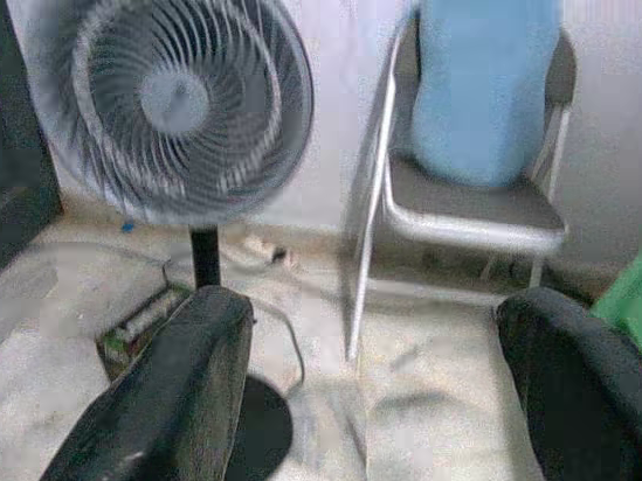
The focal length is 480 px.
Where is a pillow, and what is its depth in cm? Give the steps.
Pixel: (485, 49)
Edge pixels: (420, 86), (544, 96)
Apparent size = sqrt((544 - 420)^2 + (96 - 86)^2) = 124 px
Actual size ≈ 25.7 cm
Distance from the camera = focal length * actual size / apparent size = 480 * 25.7 / 124 = 99.5 cm
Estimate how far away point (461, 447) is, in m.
0.94
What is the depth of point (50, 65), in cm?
42.3
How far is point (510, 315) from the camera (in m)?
0.10
